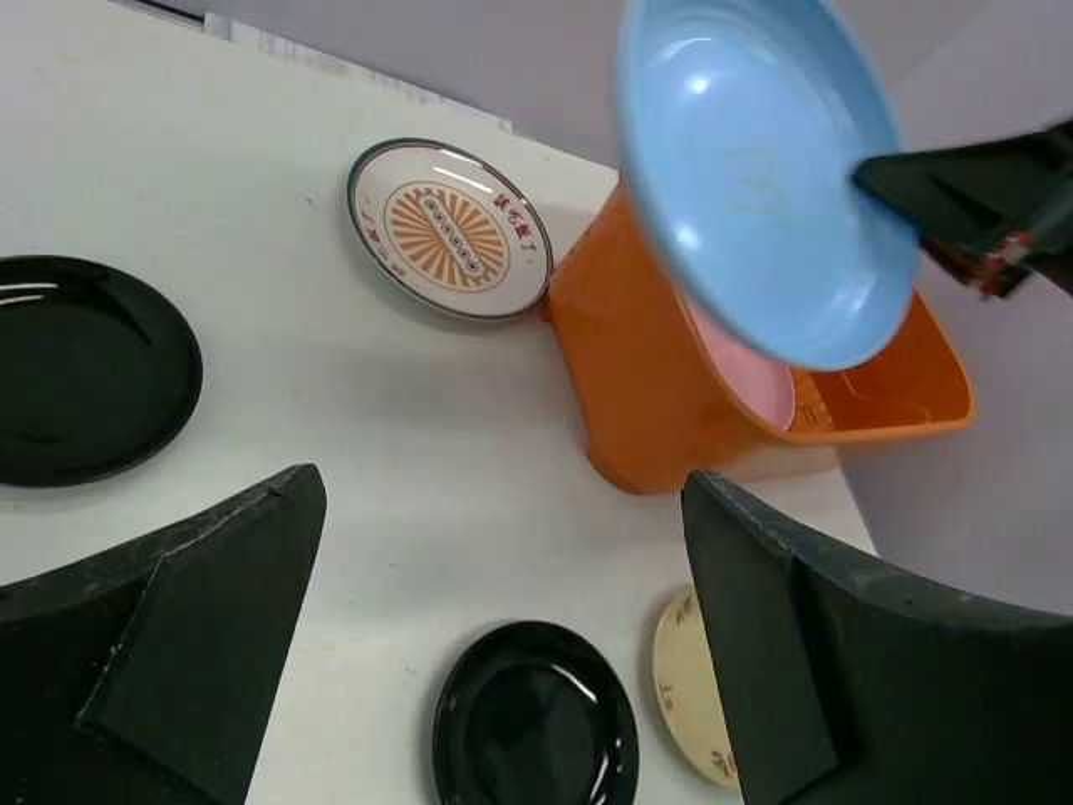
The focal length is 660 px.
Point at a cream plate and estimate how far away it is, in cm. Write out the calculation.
Location: (441, 218)
Edges: (356, 166), (544, 292)
Size in the image = sqrt((544 - 356)^2 + (292 - 166)^2) = 226 px
Actual size ≈ 19.6 cm
Depth = focal length * actual size / size in the image = 660 * 19.6 / 226 = 57.2 cm
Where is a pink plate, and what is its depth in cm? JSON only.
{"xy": [761, 381], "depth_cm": 64.9}
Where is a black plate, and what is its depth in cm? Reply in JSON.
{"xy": [103, 359], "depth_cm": 39.3}
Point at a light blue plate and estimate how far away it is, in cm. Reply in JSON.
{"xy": [755, 108], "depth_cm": 33.2}
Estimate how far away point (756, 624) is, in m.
0.10
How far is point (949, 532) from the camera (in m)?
0.70
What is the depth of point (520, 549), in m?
0.49
